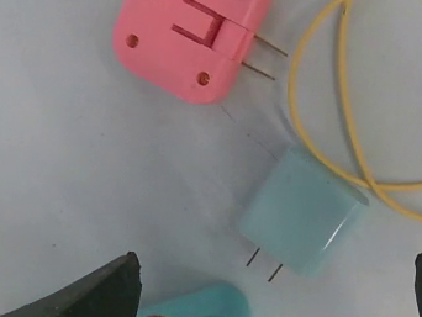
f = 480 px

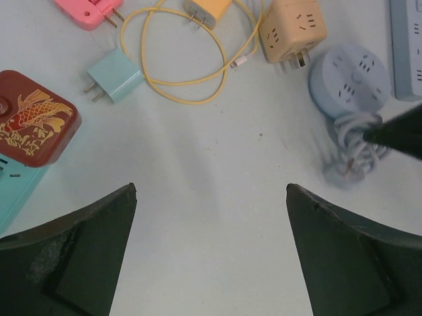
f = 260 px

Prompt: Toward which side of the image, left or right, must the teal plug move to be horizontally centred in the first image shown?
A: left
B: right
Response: A

